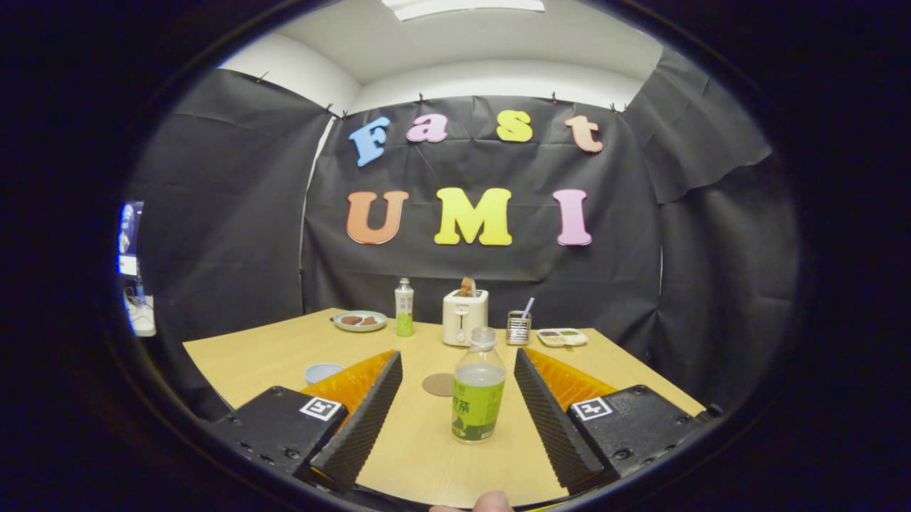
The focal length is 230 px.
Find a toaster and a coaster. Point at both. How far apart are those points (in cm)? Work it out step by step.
Toaster: pixel (463, 308), depth ≈ 62.6 cm
Coaster: pixel (438, 382), depth ≈ 40.3 cm
Difference across the image ≈ 14.4 cm
Depth difference = 62.6 − 40.3 = 22.3 cm
Distance = √(difference across the image² + depth difference²) = √(14.4² + 22.3²) = 26.5 cm
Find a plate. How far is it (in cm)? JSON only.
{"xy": [365, 315], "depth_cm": 83.1}
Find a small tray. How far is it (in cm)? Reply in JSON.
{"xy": [564, 336], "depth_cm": 63.0}
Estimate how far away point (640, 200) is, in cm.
80.4
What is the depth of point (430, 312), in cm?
93.2
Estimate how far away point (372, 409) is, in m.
0.08
